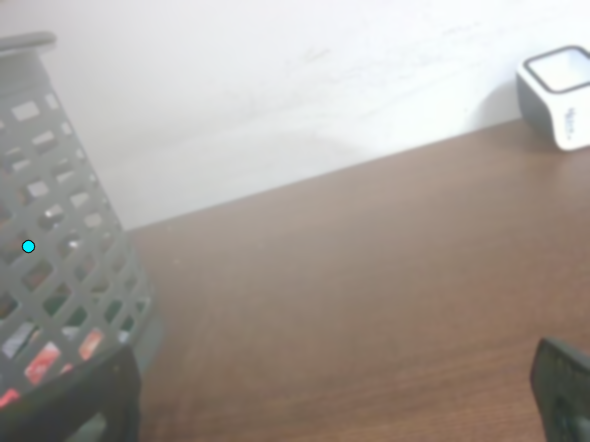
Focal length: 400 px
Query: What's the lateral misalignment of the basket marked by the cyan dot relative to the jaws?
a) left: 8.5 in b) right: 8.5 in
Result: a)
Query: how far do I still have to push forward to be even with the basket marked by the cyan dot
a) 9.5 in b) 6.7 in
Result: b)
